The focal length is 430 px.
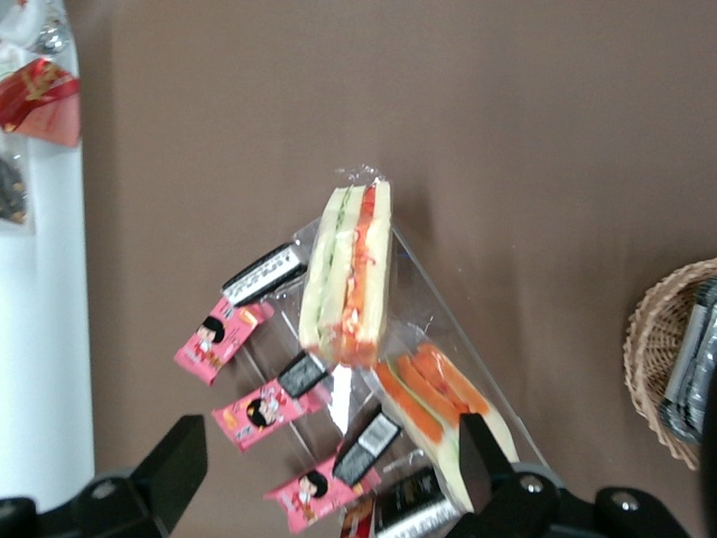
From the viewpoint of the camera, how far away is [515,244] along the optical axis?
0.481m

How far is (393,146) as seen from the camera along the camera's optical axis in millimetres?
494

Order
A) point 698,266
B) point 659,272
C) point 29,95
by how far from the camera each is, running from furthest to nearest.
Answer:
1. point 29,95
2. point 659,272
3. point 698,266

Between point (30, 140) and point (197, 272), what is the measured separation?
0.923ft

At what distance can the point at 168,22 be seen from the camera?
1.718 feet

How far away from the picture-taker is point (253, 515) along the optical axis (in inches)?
21.38

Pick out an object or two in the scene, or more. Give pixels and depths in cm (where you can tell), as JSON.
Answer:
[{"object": "sandwich", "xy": [350, 275], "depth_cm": 28.0}, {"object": "clear stand", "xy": [448, 325]}]

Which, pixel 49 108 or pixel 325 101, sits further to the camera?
pixel 49 108

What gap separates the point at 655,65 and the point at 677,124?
0.067 m

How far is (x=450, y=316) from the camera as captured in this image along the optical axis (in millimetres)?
495

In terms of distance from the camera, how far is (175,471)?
0.115 m

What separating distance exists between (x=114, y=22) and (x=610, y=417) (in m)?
0.755

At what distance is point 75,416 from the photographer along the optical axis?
22.56 inches

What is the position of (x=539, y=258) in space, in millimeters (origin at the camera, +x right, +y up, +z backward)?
(196, 12, -479)

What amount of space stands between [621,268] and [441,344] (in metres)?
0.212

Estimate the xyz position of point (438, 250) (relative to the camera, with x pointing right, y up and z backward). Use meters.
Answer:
(0.086, 0.022, -0.493)

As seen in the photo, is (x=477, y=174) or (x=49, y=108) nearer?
(x=477, y=174)

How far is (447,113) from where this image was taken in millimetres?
483
